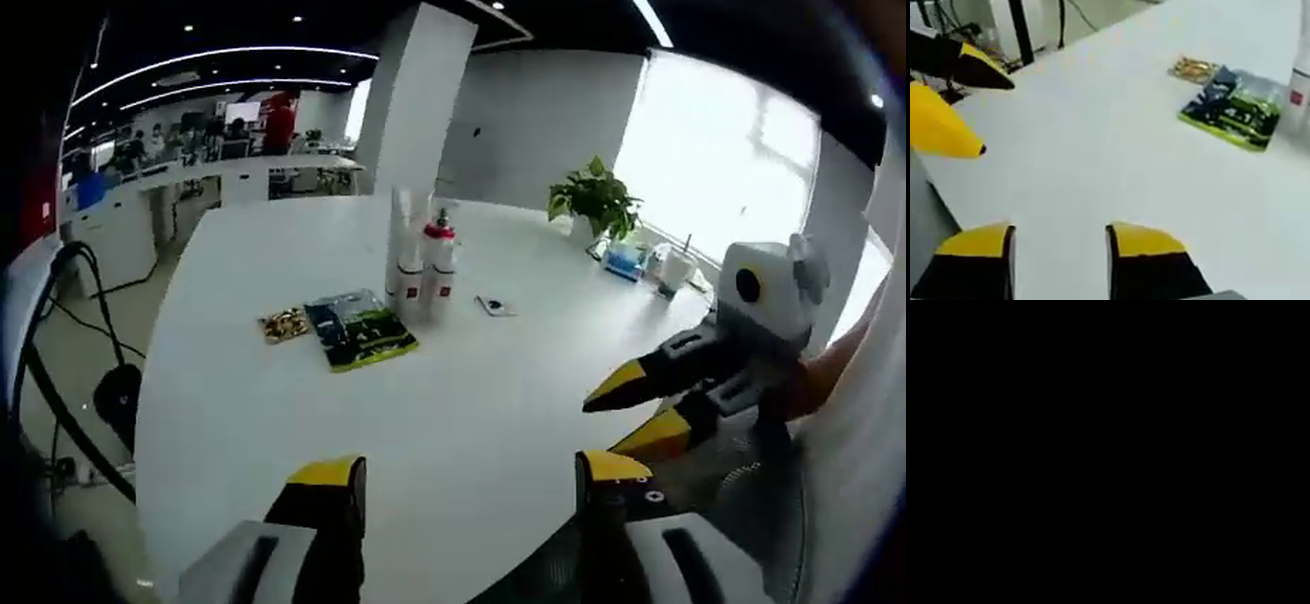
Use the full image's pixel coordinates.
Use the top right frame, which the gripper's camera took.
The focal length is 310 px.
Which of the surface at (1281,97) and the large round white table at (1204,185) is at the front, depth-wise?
the large round white table at (1204,185)

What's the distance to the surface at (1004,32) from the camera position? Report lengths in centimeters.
roughly 182cm

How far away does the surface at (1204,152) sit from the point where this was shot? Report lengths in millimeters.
roughly 324mm

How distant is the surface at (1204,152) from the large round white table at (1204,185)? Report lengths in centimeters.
roughly 5cm

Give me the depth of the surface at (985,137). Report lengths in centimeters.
roughly 35cm

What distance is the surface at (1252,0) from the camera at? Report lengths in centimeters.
roughly 71cm

